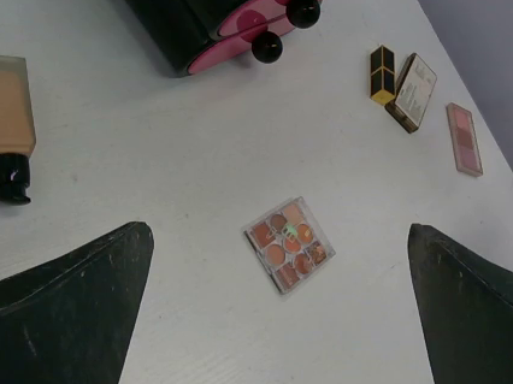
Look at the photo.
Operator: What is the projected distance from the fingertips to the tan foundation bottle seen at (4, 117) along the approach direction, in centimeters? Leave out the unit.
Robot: 14
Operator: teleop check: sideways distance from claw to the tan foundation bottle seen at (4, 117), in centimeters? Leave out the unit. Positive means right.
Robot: -18
